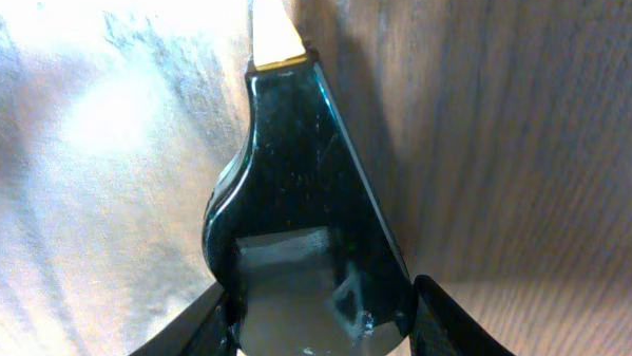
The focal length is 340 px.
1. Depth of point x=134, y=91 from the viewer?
Point x=134, y=91 sits about 7.3 cm away.
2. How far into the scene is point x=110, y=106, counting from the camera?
7.5 cm.
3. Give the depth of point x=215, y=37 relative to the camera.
It's about 6.7 cm away.
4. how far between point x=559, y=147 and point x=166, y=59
They're about 9.1 cm apart.
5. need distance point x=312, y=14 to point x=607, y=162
Approximately 7.9 cm.
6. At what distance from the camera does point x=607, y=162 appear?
8.3 cm from the camera.
